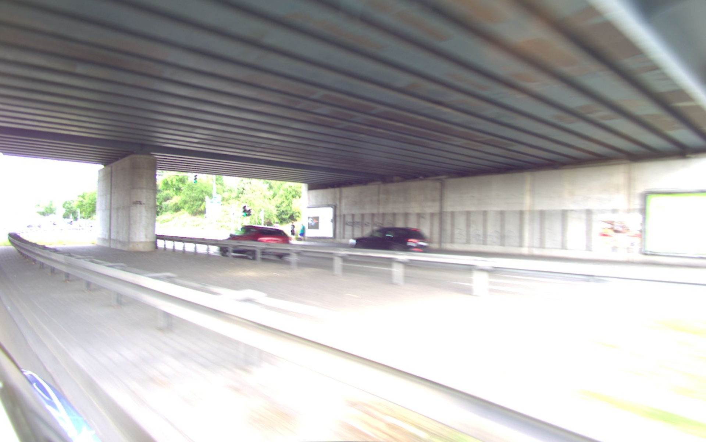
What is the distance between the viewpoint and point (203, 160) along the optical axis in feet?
70.6

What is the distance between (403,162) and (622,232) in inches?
429

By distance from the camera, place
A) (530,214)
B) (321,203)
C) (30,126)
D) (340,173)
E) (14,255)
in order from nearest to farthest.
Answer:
(14,255), (30,126), (530,214), (340,173), (321,203)

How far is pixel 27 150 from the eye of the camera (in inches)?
788

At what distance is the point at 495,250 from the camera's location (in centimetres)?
2124

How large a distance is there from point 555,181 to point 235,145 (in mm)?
16264

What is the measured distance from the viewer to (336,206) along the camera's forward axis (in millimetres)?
31041

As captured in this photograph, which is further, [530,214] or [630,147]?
[530,214]

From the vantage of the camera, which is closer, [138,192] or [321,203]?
[138,192]

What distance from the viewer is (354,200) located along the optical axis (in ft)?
97.0

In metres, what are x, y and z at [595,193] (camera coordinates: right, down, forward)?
(12.06, -1.24, 17.82)

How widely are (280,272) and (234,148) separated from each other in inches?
388

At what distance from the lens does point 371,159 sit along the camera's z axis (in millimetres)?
19773

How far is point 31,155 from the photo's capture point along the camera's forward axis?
70.8ft

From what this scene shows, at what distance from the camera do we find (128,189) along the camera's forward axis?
1828 cm

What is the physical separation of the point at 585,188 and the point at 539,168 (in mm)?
3545

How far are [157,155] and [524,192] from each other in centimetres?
2024

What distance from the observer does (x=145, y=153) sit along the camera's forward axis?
724 inches

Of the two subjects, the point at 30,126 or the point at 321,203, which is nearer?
the point at 30,126

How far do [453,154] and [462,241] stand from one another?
6557mm

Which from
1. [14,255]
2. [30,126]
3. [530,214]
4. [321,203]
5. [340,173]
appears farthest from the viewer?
[321,203]

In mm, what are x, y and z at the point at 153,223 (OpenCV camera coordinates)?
(-9885, 168, 18642)

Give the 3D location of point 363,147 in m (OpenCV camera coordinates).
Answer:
(0.72, -3.24, 16.98)
